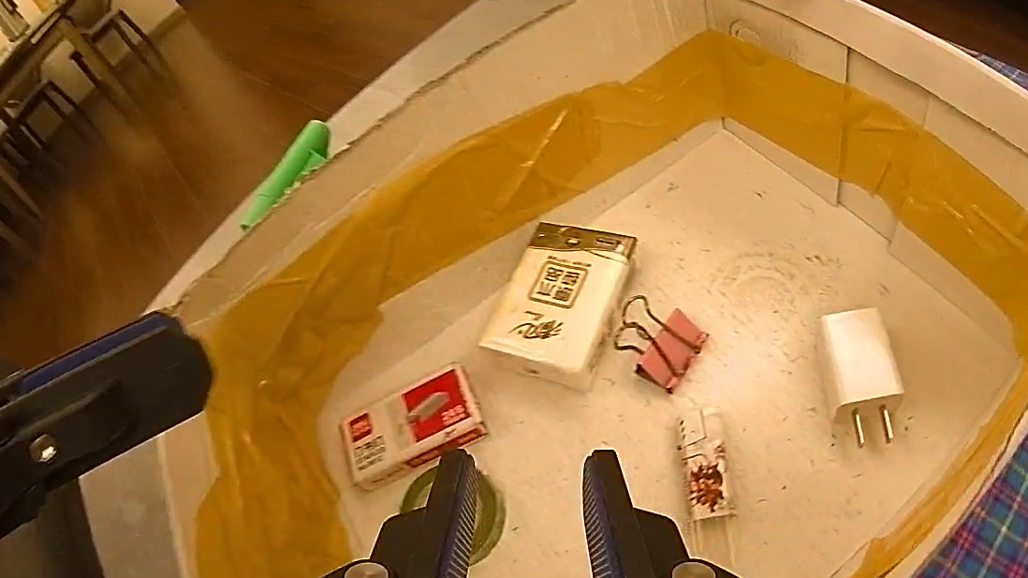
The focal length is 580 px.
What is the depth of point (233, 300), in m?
0.234
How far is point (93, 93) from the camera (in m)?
2.998
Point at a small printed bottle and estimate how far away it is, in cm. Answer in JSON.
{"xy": [704, 469], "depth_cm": 21.6}
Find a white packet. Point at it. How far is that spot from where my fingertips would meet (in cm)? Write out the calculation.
Where the fingertips would meet: at (530, 477), depth ~ 12.9 cm
White packet: at (559, 305), depth ~ 26.3 cm
Ahead = object depth - fingertip depth = 26.3 - 12.9 = 13.4 cm
Right of the fingertips ~ 1.4 cm
Down from the fingertips ~ -4.2 cm
Straight-line distance = sqrt(ahead**2 + right**2 + down**2) = sqrt(13.4**2 + 1.4**2 + (-4.2)**2) = 14.1 cm
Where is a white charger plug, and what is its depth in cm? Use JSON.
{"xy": [860, 371], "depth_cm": 20.3}
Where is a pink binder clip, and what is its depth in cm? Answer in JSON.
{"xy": [667, 345], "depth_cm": 25.0}
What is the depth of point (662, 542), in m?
0.091
